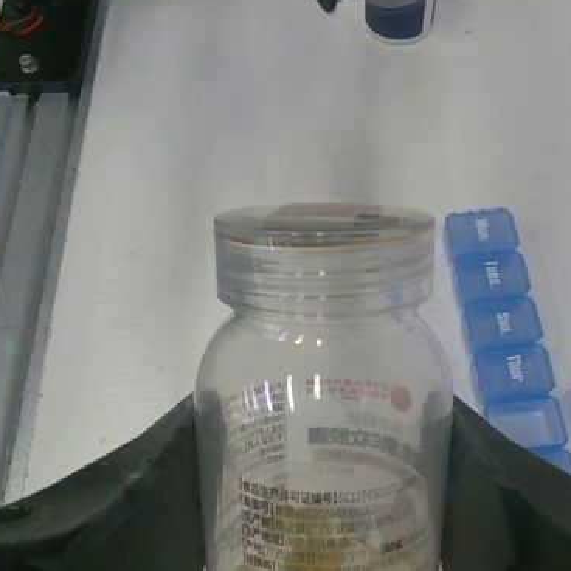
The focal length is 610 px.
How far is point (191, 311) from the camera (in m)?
0.359
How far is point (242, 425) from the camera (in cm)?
10.3
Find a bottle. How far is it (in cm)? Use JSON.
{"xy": [323, 391], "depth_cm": 9.8}
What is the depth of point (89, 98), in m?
0.430
